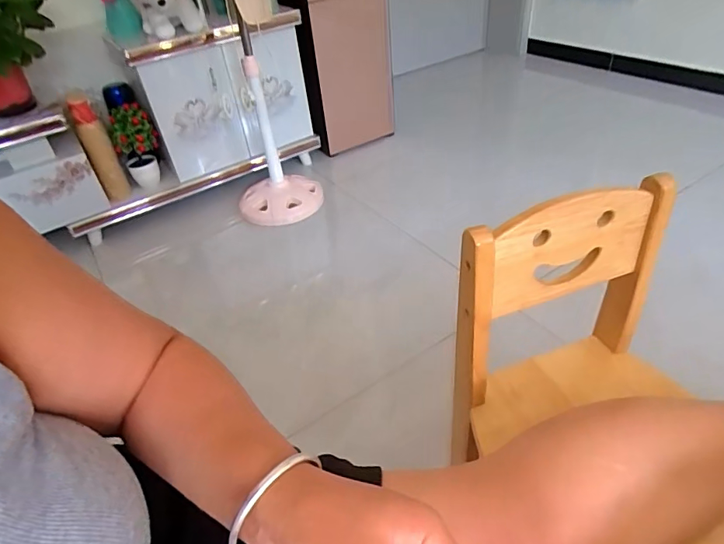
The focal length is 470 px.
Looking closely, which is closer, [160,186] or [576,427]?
[576,427]

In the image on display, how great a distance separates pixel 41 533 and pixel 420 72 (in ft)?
8.37

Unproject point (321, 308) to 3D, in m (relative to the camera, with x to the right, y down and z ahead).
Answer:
(-0.158, 0.143, 1.841)

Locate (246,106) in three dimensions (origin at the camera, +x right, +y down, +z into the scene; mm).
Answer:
(-353, -506, 1426)

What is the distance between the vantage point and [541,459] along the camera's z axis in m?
0.42

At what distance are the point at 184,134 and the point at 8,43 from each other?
45.2cm

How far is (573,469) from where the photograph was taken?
0.41m

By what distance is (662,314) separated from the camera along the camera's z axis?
6.691 ft

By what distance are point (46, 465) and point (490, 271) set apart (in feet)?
1.28

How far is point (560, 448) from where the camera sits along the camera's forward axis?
0.43 m

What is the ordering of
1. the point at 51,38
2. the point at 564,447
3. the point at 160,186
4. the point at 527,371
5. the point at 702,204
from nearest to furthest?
1. the point at 564,447
2. the point at 527,371
3. the point at 51,38
4. the point at 160,186
5. the point at 702,204

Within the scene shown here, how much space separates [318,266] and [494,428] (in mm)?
1239

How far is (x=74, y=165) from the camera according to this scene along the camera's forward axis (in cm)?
129.1

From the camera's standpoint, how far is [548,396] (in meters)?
0.60

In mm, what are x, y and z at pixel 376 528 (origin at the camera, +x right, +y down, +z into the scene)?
(7, 126, 229)

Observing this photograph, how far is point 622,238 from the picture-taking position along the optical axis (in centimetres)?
52.6

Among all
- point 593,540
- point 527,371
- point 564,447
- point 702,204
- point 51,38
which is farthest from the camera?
point 702,204

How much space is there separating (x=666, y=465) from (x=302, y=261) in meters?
1.45

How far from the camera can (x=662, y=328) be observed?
2032 mm

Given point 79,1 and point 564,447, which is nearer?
point 564,447

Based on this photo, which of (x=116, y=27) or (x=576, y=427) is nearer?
(x=576, y=427)

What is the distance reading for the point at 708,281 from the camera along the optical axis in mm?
1923

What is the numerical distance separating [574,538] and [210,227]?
1.57 m
